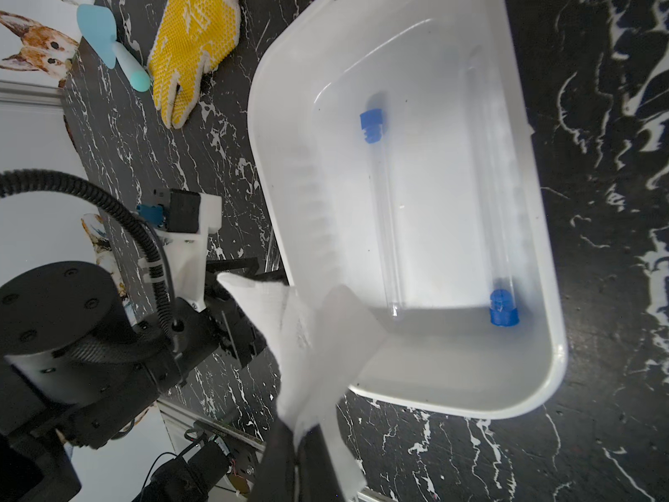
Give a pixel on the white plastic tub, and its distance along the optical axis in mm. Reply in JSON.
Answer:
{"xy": [431, 373], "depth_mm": 210}

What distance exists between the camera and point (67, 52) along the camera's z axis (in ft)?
1.62

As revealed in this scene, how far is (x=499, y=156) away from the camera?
0.627ft

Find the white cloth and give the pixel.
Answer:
(301,339)

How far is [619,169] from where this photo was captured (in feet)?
0.56

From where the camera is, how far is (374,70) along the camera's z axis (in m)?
0.22

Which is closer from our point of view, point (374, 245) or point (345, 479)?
point (345, 479)

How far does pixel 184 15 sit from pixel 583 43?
35.3cm

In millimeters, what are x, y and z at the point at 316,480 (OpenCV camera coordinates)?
(-4, 47, 61)

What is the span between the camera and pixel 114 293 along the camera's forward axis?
0.428 ft

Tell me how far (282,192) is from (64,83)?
2.301ft

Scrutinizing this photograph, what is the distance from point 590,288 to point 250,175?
299 mm

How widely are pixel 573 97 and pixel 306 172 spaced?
174 millimetres

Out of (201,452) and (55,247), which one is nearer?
(201,452)

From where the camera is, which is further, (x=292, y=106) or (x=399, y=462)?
(x=399, y=462)

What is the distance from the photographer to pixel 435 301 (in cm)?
24.0

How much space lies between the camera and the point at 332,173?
10.29 inches

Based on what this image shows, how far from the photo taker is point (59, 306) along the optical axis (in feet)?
0.39

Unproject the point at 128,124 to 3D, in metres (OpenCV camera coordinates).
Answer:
(-0.343, -0.197, 0.428)
